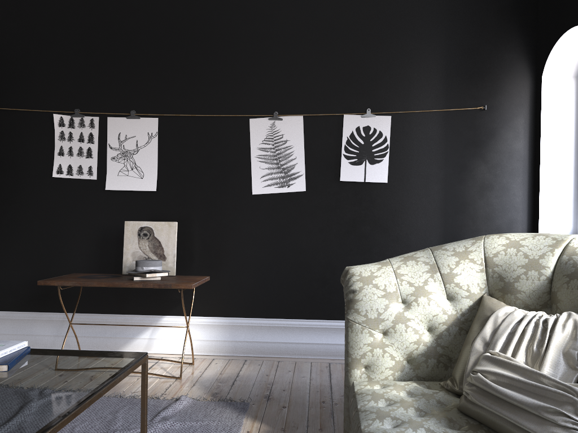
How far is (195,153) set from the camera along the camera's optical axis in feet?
14.4

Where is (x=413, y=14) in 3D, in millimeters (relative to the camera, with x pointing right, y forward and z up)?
(1057, 4250, 1798)

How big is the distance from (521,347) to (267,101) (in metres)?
3.04

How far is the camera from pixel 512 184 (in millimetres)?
4212

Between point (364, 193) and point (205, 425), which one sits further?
point (364, 193)

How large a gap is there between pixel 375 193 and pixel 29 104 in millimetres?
3163

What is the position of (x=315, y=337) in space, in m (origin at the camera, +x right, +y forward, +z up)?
(0.23, 4.31, -0.96)

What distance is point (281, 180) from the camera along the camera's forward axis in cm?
433

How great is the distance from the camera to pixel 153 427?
276 cm

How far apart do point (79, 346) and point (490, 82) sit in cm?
404

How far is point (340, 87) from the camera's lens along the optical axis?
4291 mm

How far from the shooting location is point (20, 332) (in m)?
4.46

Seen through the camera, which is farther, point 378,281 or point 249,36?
point 249,36

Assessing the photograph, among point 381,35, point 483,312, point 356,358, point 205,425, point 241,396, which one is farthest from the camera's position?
point 381,35

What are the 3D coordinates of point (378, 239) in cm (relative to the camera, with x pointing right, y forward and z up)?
(77, 429, -11)

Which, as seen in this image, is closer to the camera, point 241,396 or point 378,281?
point 378,281

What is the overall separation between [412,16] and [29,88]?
135 inches

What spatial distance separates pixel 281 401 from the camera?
326 cm

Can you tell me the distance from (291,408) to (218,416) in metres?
0.46

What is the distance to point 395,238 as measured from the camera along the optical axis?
427cm

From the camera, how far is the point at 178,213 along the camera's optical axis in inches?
173

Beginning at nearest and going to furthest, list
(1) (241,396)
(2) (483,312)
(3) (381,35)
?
(2) (483,312) < (1) (241,396) < (3) (381,35)

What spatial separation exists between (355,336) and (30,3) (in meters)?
4.16
